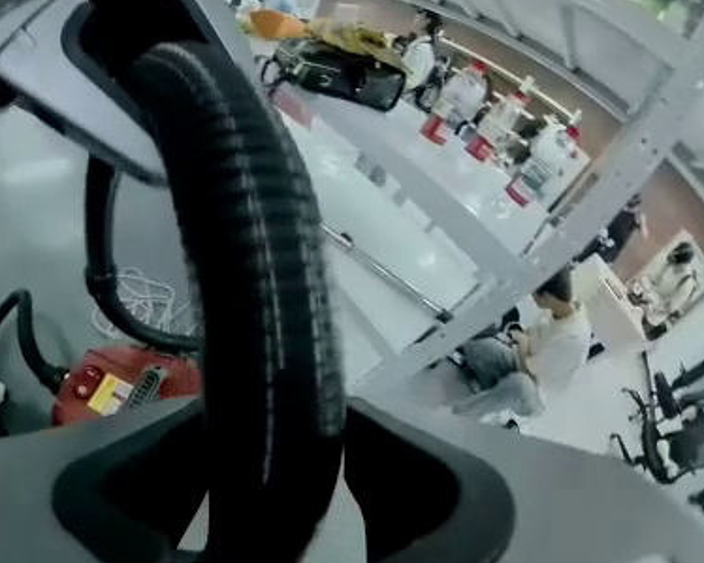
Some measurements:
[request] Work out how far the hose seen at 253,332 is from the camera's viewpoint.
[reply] 6.6 centimeters
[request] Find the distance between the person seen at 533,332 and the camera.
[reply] 123.7 centimeters
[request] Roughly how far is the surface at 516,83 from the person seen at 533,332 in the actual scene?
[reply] 495.1 centimeters
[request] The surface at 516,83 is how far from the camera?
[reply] 407.9 centimeters
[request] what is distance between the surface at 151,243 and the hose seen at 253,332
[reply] 117.9 centimeters
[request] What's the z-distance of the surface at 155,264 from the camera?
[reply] 90.6 centimeters
